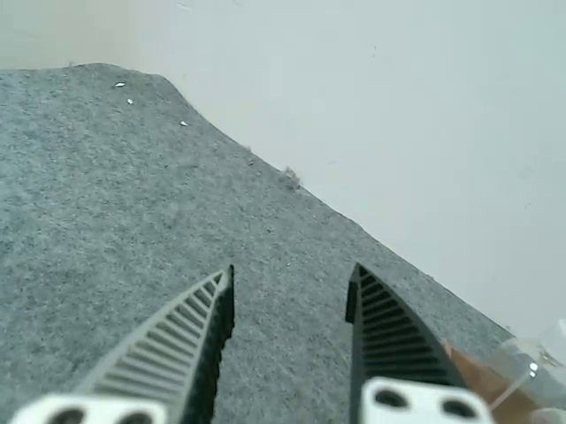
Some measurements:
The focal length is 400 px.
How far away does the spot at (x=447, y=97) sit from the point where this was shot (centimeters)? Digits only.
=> 41
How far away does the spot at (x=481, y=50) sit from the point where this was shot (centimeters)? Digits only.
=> 38
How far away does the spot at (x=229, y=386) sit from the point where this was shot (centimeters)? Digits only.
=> 23
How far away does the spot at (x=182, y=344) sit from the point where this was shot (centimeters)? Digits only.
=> 9
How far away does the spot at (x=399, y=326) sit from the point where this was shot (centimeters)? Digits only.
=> 10
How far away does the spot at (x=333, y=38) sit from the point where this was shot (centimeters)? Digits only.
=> 43
